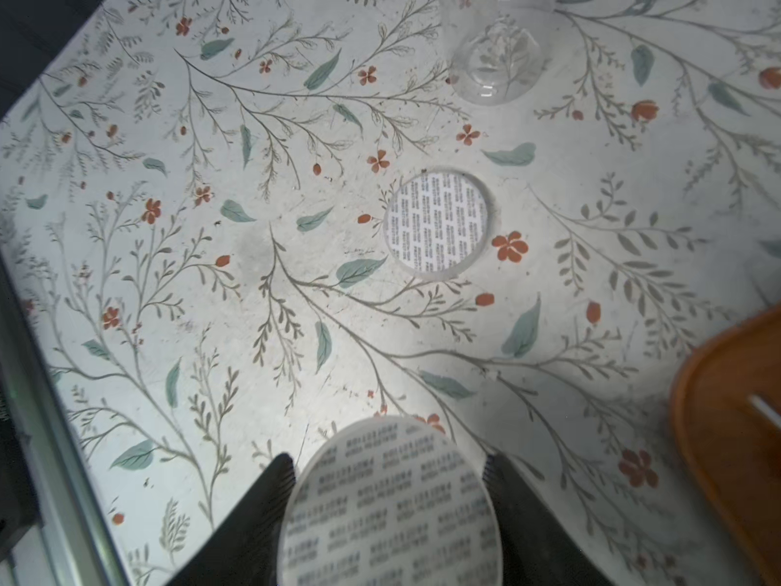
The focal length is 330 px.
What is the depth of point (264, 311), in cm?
20.1
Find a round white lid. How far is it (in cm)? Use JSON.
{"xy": [392, 513], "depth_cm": 7.8}
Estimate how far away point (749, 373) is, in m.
0.130
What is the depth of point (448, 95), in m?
0.202
